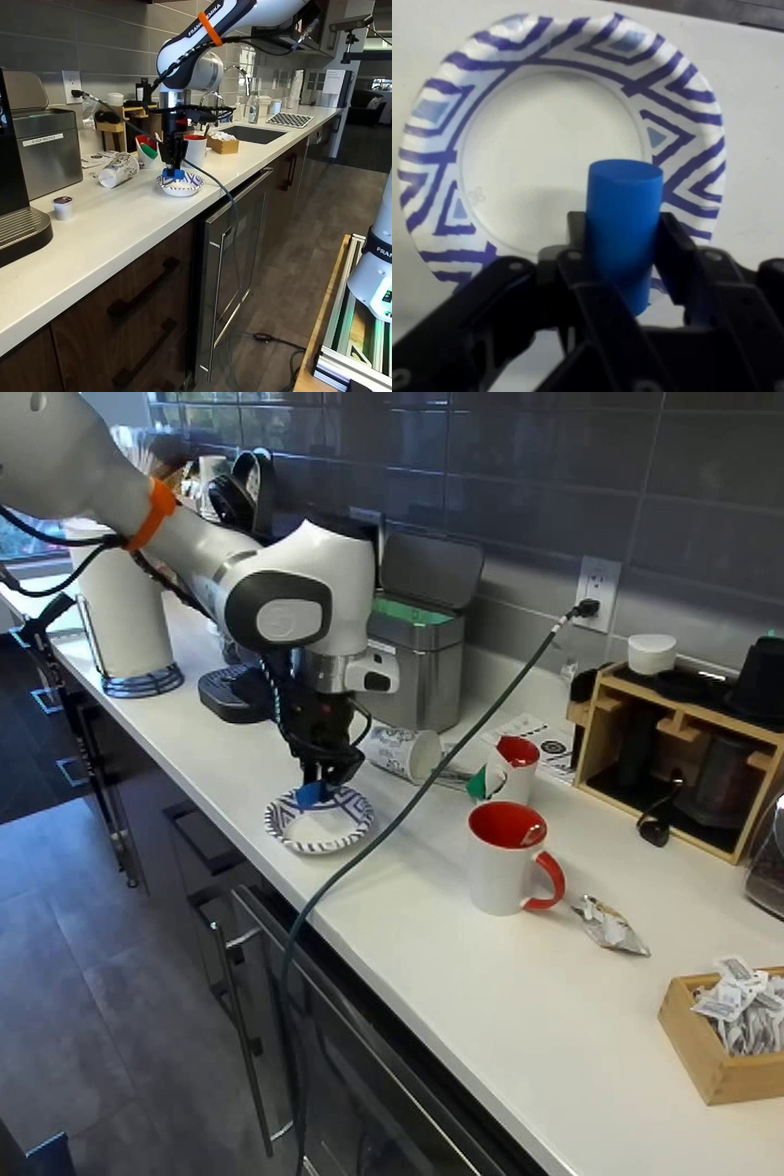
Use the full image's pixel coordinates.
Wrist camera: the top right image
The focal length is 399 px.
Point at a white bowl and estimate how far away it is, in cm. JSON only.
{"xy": [548, 135], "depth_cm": 20.8}
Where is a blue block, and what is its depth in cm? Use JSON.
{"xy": [624, 196], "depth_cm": 14.7}
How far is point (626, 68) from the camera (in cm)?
18.3
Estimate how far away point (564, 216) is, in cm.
22.2
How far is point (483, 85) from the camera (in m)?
0.182
